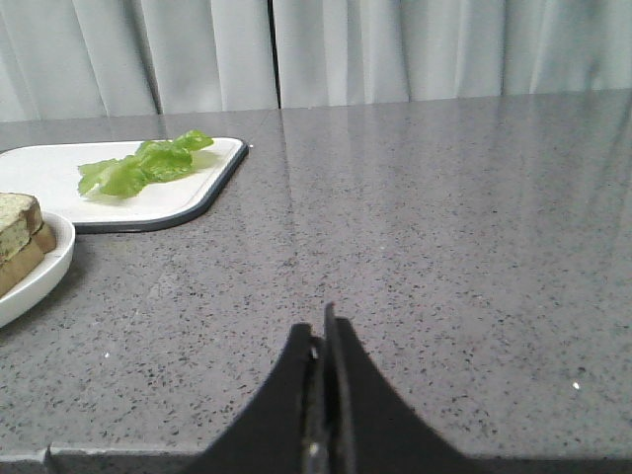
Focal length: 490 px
So, the thick bread slice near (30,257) or the lettuce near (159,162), which would you say is closer to the gripper's fingertips? Answer in JSON.
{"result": "thick bread slice"}
When the lettuce is moved over to the plate near (30,291), does it end up farther from the camera or closer to it? Answer in JSON.
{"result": "closer"}
Given the plate near (30,291), is the lettuce left or right of it in the image? Answer in JSON.
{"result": "right"}
Within the camera frame, is the plate near (30,291) situated up or down from the lettuce? Answer in JSON.
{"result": "down"}
